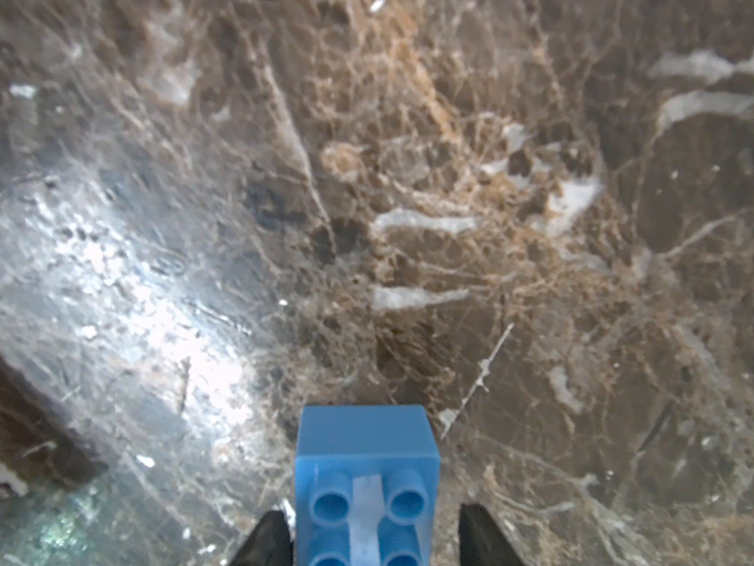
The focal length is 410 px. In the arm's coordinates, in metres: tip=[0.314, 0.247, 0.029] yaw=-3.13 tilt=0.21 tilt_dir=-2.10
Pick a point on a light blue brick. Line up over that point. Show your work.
Light blue brick: pixel (364, 441)
Spot straight below the gripper: (375, 533)
Offset right in the picture ≈ -0.002 m
Offset up in the picture ≈ 0.022 m
Picture right, in the arm's axes = (cos(yaw), sin(yaw)) = (cos(-3.13), sin(-3.13)) = (-1.000, -0.012)
Picture up, in the arm's axes = (-sin(yaw), cos(yaw)) = (0.012, -1.000)
Move = offset right × picture right + offset up × picture up = -0.002 × (-1.000, -0.012) + 0.022 × (0.012, -1.000) = (0.002, -0.022) m
New position = tip + move = (0.314, 0.247) + (0.002, -0.022) = (0.316, 0.225) m
Length of the move = √(0.002² + (-0.022)²) = 0.022 m
Lined up before moving (within 0.02 m)? 0.022 ≥ 0.02, so no
